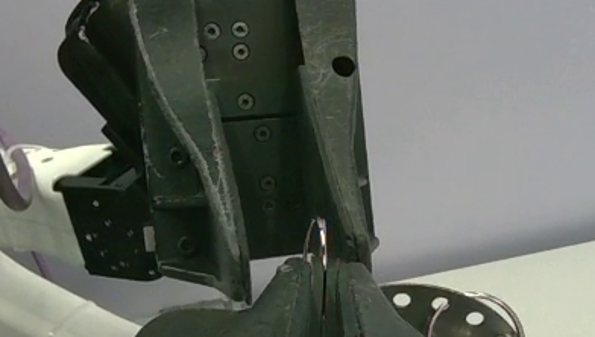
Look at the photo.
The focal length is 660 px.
1. Judging by depth only, is the spot at x=333, y=234 nearer to the viewer than the spot at x=342, y=23?
Yes
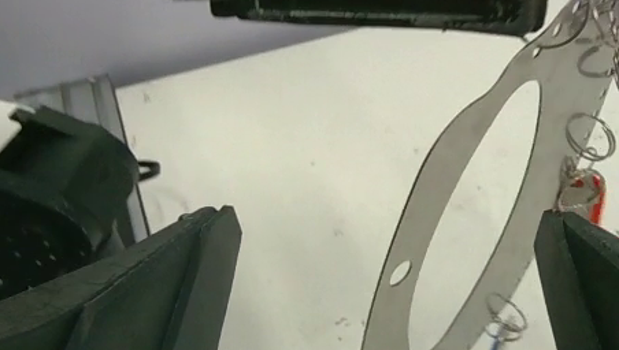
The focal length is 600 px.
2. Judging by depth only, is the spot at x=2, y=192 nearer to the viewer than the spot at x=182, y=346?
No
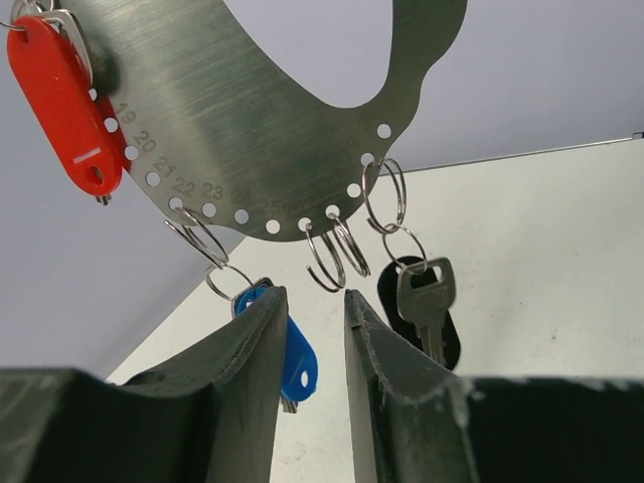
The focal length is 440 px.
3. Judging by depth only, is the spot at x=570, y=232 nearer to the viewer than the spot at x=633, y=268?
No
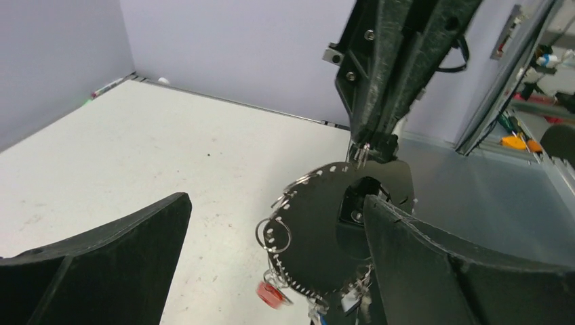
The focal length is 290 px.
4. Judging by depth only, is the spot at x=463, y=168 nearer to the viewer than the spot at x=307, y=108?
Yes
